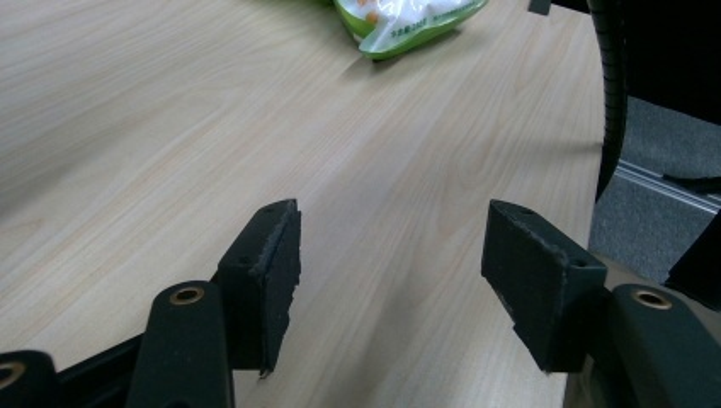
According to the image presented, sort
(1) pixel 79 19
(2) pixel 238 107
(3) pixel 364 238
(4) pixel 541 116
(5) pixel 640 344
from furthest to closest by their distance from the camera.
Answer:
(1) pixel 79 19
(4) pixel 541 116
(2) pixel 238 107
(3) pixel 364 238
(5) pixel 640 344

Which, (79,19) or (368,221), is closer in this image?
(368,221)

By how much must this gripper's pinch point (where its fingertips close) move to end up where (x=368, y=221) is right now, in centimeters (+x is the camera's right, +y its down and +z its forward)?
(-0.6, 0.2, 7.7)

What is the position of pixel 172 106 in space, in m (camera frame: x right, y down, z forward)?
(-0.120, -0.062, 0.234)

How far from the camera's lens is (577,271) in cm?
7.0

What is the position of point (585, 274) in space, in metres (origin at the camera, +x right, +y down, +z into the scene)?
(0.043, 0.013, 0.070)

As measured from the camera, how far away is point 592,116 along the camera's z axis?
26.7 cm

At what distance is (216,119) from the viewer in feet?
0.752

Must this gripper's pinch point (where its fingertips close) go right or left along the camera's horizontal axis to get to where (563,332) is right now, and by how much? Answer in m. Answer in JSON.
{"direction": "right", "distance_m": 0.031}

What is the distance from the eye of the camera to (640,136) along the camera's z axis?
1.231 metres

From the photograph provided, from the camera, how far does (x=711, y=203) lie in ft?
3.404

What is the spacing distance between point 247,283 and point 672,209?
1.322 meters

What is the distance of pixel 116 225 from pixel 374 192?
12.9 cm

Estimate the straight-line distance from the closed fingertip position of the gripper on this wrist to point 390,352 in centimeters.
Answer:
6.5

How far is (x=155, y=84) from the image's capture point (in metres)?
0.246

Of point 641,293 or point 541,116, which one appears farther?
point 541,116

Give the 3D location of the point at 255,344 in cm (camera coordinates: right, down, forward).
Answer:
(-2.1, 2.8, 7.3)

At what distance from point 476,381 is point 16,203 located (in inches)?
8.98

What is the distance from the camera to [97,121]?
0.219m

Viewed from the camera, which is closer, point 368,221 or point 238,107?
point 368,221

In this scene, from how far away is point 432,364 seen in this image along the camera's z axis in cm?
14.9

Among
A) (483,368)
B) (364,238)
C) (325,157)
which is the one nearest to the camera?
(483,368)

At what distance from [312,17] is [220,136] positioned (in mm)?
165

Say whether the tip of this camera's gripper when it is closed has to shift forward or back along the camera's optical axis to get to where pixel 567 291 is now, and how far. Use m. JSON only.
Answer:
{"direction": "back", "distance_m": 0.042}

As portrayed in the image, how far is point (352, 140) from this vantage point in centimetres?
22.9

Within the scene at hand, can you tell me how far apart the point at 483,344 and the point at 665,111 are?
1640 millimetres

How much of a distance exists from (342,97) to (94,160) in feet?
0.499
